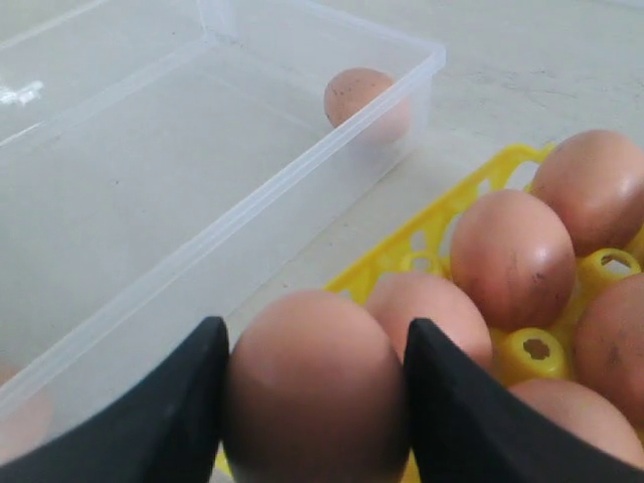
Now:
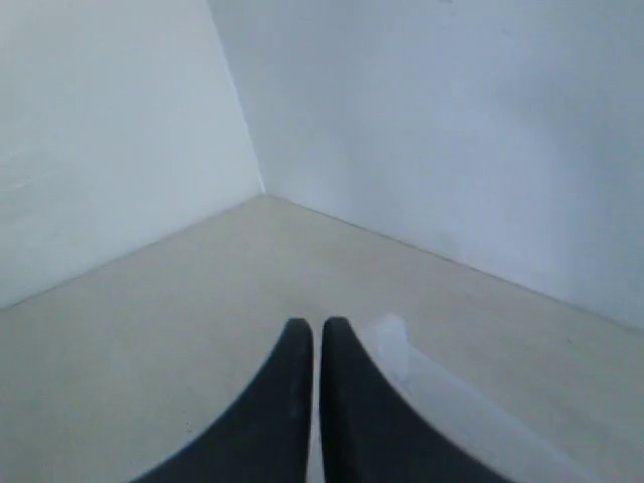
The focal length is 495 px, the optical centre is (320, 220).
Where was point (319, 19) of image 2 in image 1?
out of view
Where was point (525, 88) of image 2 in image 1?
out of view
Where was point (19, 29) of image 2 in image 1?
out of view
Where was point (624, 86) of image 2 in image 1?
out of view
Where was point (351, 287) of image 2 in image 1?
out of view
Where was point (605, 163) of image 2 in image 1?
out of view
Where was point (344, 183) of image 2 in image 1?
out of view
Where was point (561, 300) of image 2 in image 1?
out of view
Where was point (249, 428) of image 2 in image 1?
on the gripper
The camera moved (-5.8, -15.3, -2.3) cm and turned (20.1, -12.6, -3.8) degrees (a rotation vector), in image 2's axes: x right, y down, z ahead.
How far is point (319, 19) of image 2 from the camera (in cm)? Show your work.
In image 1: out of view, so can't triangulate
Estimated depth ≈ 67.1 cm
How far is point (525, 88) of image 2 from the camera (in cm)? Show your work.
In image 1: out of view, so can't triangulate
Estimated depth ≈ 48.0 cm
